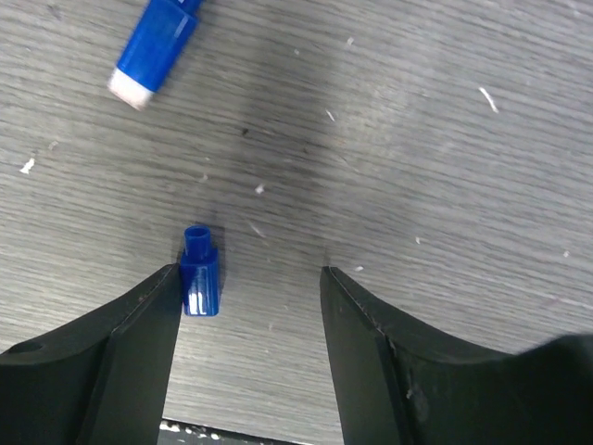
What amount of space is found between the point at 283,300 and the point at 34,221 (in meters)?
0.097

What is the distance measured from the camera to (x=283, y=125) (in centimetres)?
12.7

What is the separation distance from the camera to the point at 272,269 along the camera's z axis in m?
0.152

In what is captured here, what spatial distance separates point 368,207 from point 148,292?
78 mm

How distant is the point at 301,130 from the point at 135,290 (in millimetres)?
70

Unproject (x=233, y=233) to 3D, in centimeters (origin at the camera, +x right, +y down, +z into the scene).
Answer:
(-2.3, 0.4, 14.3)

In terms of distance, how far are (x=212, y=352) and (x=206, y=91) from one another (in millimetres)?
108

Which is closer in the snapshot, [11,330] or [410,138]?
[410,138]

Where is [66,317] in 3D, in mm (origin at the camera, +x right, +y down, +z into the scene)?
(-95, 39, 155)

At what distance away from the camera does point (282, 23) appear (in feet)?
0.374

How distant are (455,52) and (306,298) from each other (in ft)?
0.319

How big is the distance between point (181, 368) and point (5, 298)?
0.254 ft

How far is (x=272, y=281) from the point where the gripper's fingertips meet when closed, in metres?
0.011

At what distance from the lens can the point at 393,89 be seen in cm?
12.5

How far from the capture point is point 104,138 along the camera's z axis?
0.407ft

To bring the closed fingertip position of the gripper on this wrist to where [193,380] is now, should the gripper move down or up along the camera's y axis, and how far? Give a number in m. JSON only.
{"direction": "down", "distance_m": 0.051}

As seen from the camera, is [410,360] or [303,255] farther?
[303,255]

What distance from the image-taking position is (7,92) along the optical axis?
0.377 feet

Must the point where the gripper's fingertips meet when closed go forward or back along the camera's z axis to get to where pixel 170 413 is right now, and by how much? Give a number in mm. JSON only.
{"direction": "forward", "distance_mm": 36}

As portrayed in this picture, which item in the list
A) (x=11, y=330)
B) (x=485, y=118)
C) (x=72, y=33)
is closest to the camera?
(x=72, y=33)

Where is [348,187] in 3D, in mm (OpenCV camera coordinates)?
(17, -12, 139)

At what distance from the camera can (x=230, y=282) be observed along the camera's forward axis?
6.02 inches

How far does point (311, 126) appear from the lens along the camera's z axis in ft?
0.420

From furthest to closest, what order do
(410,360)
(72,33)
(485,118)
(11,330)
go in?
(11,330) > (485,118) > (72,33) > (410,360)

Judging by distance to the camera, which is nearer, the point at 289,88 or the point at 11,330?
the point at 289,88

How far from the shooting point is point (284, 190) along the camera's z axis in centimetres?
13.7

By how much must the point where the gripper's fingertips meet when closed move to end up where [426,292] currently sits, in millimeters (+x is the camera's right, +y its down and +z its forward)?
(68, 8, 13)
